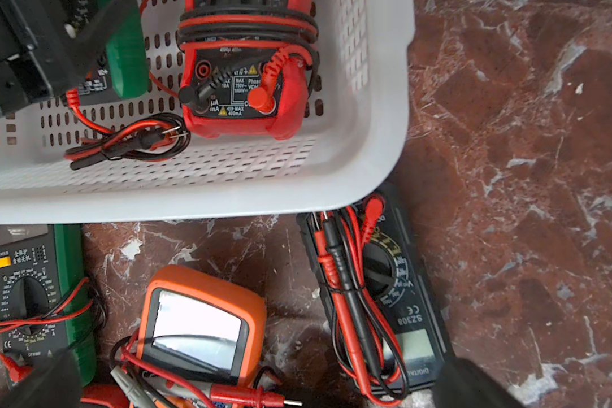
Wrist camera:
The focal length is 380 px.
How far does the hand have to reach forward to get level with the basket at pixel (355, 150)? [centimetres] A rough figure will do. Roughly 8 cm.
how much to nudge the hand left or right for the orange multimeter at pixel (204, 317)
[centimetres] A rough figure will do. Should be 3 cm left.
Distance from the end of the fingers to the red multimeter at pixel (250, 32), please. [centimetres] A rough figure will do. About 16 cm.
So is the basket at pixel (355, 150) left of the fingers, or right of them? The answer is right.
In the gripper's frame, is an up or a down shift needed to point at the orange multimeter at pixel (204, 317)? Shift down.
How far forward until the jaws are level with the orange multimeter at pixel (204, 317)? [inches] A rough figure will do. About 4 in.
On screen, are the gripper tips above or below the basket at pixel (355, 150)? The gripper tips appear below the basket at pixel (355, 150) in the frame.
